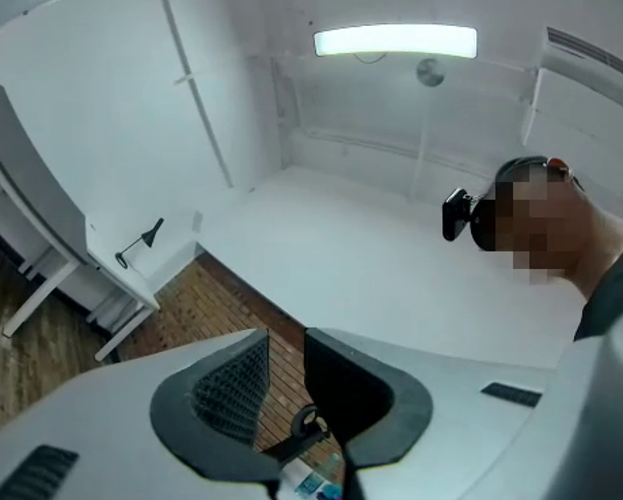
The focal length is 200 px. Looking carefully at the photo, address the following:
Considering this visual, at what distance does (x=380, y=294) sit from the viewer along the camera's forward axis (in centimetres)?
134.4

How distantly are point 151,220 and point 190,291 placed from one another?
28.64 inches

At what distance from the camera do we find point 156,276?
1.581 m

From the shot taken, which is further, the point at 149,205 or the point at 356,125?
the point at 356,125

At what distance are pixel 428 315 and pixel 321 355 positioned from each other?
139.1cm

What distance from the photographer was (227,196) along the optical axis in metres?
1.981

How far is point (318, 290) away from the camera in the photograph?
1406 mm

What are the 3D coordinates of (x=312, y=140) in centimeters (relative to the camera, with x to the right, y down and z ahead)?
(3.6, -122.9, 212.3)

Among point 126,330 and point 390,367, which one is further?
point 126,330

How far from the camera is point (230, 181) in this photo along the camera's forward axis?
1970 millimetres

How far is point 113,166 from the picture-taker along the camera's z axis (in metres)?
1.028

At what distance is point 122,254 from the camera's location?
135.2cm

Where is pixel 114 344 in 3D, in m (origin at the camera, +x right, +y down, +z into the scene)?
(-1.490, 0.785, 1.109)

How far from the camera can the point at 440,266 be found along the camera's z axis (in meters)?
1.413

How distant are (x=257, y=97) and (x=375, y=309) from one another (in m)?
2.205

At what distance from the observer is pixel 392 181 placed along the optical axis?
75.04 inches

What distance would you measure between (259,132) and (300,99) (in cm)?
59.2

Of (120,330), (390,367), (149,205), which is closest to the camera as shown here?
(390,367)

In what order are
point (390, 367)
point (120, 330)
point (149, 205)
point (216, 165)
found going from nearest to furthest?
point (390, 367), point (120, 330), point (149, 205), point (216, 165)

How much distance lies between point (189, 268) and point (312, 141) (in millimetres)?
1898

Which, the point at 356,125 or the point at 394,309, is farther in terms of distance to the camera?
the point at 356,125

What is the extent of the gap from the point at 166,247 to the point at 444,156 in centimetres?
267.7

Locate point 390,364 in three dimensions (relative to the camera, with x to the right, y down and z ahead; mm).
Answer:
(31, 45, 74)
